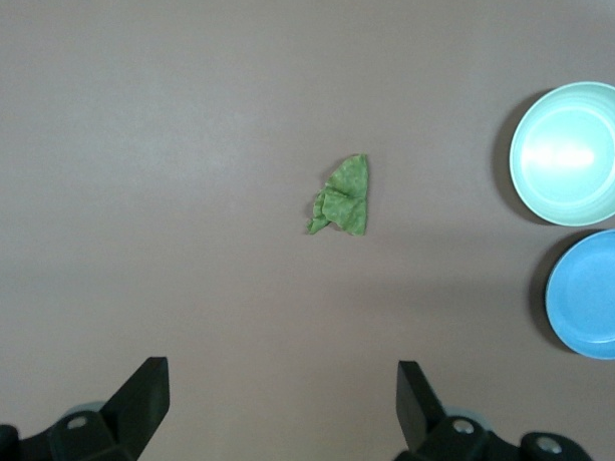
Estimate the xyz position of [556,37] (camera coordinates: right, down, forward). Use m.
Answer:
(0.350, -0.272, 0.543)

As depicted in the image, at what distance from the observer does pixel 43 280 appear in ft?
1.934

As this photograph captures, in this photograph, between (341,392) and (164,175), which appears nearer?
(164,175)

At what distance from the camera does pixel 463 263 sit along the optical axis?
58.4 cm

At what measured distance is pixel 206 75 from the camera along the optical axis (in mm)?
552

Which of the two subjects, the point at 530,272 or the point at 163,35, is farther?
the point at 530,272

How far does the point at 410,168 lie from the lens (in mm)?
567

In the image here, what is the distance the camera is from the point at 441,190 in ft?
1.874

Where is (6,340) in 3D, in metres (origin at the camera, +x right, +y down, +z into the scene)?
(-0.470, 0.172, 0.602)

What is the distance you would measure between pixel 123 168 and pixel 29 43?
0.214 metres

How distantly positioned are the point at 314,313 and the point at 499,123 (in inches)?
15.30

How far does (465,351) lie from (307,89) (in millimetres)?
463

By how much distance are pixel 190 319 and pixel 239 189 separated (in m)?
0.214

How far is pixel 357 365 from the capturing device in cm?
60.5

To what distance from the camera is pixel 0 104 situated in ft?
1.829

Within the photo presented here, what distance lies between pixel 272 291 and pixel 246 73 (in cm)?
31.9

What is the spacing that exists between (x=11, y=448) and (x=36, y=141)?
0.594 meters

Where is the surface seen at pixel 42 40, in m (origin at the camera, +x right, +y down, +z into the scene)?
(-0.374, -0.268, 0.547)

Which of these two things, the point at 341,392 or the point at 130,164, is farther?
the point at 341,392

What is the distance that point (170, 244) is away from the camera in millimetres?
582

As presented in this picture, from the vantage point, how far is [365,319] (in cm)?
59.6
